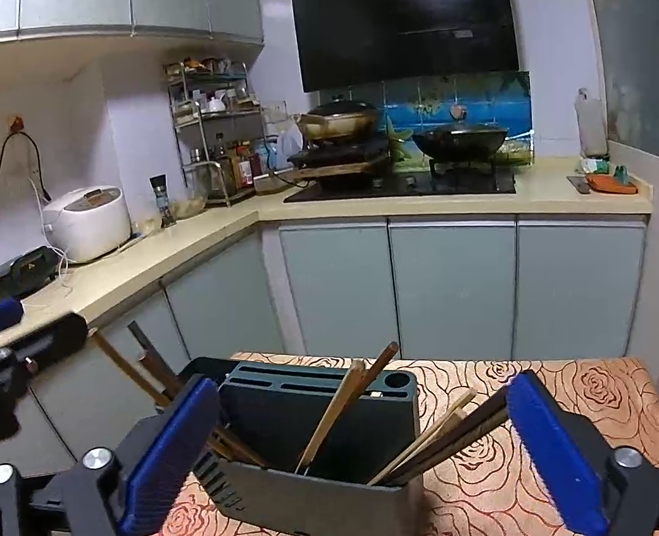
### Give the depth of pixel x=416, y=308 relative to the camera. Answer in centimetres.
It's roughly 116.8 cm from the lens.

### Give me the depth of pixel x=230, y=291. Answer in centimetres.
Its depth is about 115.9 cm.

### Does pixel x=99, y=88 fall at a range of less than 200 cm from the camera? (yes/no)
Yes

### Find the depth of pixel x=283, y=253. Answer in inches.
Approximately 50.5 in.

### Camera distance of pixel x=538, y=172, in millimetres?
Pixel x=538, y=172 sits about 1193 mm away.

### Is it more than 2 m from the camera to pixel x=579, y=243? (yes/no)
No

